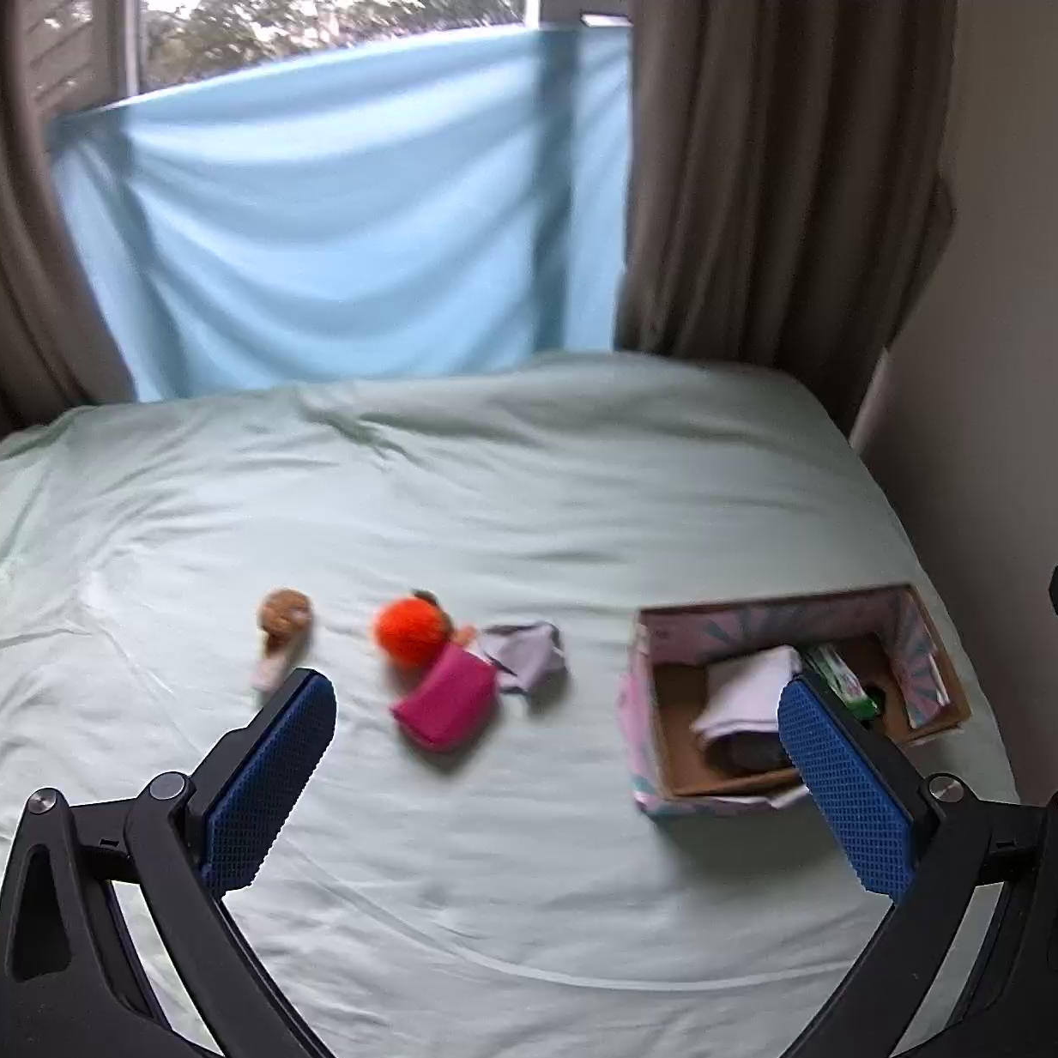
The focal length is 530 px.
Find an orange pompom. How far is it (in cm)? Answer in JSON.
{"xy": [413, 629], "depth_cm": 49.6}
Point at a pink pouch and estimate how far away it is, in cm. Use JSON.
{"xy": [451, 703], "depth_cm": 46.8}
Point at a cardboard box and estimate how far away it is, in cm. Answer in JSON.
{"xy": [885, 633], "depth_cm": 52.1}
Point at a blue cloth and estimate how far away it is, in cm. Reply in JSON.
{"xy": [418, 207], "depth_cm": 85.4}
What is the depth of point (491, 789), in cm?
44.7
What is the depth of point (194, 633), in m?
0.525
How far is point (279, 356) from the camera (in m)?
1.037
